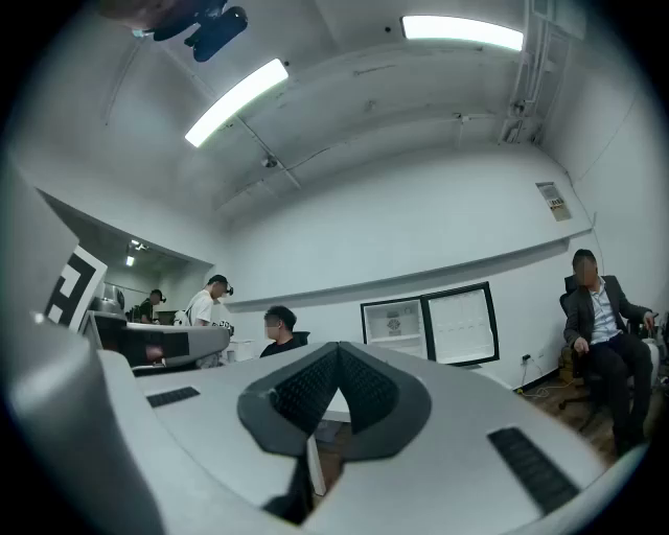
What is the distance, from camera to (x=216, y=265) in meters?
2.26

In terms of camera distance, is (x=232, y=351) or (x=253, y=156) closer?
(x=232, y=351)

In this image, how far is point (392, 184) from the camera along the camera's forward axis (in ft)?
5.57

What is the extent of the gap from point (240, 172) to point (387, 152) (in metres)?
2.12

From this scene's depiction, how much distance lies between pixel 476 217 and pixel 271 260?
2.44 metres

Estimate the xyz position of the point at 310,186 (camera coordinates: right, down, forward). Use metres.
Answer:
(-0.405, -1.170, 2.158)

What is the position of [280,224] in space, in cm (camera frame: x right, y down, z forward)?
(-82.5, -59.9, 213.7)

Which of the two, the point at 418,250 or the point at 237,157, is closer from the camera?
the point at 418,250

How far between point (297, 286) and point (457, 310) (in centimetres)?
151.4

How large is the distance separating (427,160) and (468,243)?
1.20m

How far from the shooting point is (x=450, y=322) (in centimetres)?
77.0

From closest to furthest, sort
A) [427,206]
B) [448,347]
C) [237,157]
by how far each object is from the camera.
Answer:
[448,347]
[427,206]
[237,157]

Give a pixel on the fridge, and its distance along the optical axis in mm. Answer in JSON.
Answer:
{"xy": [429, 326], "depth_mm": 822}

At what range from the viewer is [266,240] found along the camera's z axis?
2.15 metres

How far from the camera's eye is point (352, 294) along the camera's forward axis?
1.68m

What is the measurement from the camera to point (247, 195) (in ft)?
7.37

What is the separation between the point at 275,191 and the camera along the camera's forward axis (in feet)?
7.43

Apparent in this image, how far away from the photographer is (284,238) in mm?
2025
